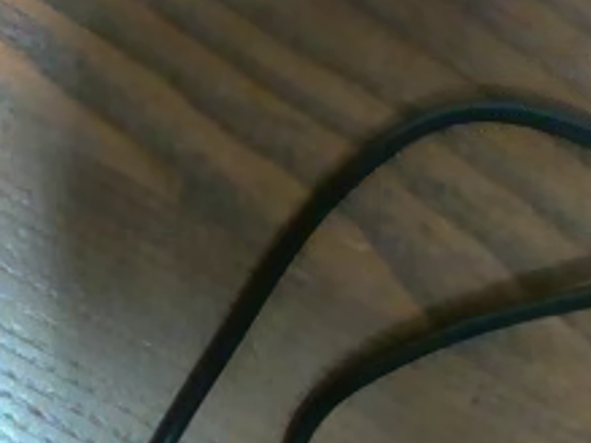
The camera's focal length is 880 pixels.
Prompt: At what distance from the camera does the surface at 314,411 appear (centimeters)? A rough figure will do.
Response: 18 cm

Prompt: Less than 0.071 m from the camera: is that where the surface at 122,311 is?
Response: nope

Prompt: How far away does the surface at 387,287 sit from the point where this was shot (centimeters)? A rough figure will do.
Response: 18 cm

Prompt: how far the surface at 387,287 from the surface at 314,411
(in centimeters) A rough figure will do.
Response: 3 cm

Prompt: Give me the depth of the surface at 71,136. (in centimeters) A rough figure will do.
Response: 17 cm

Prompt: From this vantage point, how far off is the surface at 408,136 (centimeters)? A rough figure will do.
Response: 18 cm

